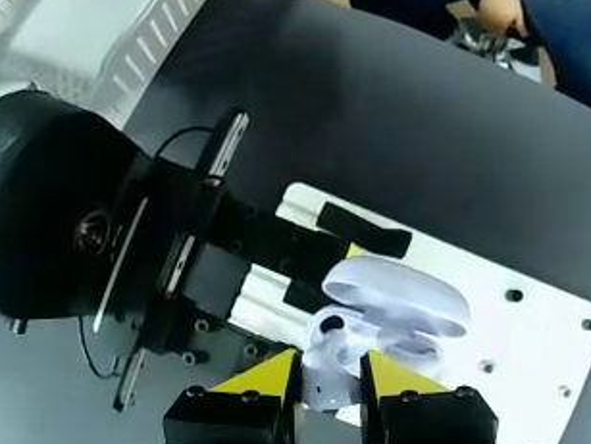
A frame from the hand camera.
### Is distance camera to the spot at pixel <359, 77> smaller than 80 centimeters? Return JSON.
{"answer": true}

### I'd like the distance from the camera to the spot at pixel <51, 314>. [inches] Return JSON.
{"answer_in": 4.5}

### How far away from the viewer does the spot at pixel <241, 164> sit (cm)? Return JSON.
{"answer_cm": 34.2}

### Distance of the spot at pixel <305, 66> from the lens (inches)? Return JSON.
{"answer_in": 13.9}

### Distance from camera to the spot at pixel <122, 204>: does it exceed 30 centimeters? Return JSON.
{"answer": false}

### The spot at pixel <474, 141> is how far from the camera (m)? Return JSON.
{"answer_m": 0.320}

